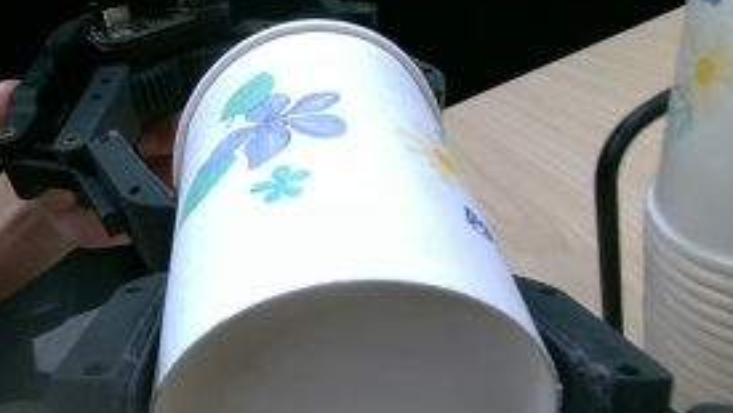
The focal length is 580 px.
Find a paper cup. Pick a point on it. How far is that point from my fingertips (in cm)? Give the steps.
Where the fingertips would meet: pixel (327, 312), depth ≈ 11.2 cm
Paper cup: pixel (358, 393), depth ≈ 6.5 cm
Forward = object depth - fingertip depth = 6.5 - 11.2 = -4.7 cm
Right of the fingertips ≈ 0.0 cm
Down from the fingertips ≈ 0.6 cm
Distance = √(forward² + right² + down²) = √((-4.7)² + 0.0² + 0.6²) = 4.7 cm
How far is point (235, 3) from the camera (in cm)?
20.8
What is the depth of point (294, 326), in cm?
5.8
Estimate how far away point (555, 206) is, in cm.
35.6
